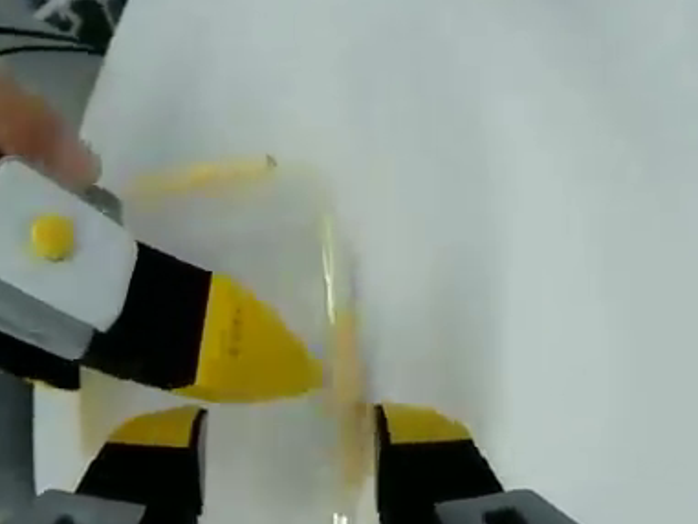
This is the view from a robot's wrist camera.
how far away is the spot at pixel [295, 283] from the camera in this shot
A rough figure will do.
21 centimeters
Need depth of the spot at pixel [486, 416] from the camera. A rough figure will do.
18 centimeters
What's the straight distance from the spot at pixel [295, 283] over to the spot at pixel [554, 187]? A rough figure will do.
16 centimeters
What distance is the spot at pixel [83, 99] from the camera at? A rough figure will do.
27 centimeters
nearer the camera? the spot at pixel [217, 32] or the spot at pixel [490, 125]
The spot at pixel [490, 125]
